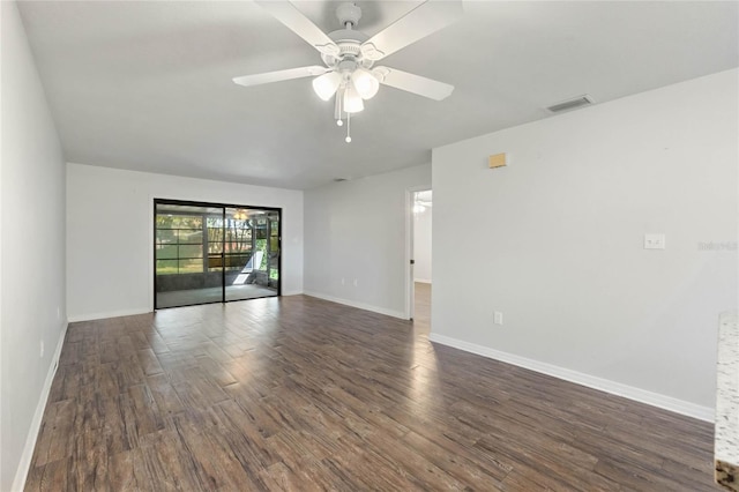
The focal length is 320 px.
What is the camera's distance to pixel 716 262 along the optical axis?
229 cm

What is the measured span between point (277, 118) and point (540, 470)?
3.33 meters

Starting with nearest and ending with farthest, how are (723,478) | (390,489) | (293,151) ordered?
1. (723,478)
2. (390,489)
3. (293,151)

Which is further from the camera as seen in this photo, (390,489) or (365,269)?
(365,269)

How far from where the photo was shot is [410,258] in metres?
5.14

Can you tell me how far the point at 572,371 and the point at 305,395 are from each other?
241cm

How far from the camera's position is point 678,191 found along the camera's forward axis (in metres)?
2.44

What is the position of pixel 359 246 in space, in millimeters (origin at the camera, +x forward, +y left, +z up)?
(6051, 185, -11)

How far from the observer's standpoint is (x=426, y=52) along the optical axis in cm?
201

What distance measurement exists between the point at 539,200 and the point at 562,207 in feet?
0.72

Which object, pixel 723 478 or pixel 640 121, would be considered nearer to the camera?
pixel 723 478

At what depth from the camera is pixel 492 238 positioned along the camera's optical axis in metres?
3.49

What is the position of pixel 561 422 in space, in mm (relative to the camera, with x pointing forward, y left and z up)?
(2295, -1376, -1260)

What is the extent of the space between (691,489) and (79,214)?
7.22 metres

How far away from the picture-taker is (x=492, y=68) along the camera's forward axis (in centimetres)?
220

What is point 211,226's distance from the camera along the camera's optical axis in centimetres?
646

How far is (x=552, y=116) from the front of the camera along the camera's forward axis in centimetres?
299

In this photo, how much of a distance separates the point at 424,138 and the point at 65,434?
389 cm

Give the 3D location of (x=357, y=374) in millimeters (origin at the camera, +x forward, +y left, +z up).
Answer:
(3057, 116, -1227)

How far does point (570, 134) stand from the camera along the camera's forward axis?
2924mm

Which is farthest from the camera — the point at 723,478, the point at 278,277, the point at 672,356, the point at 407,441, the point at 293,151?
the point at 278,277

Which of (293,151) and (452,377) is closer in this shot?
(452,377)

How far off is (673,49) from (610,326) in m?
2.05
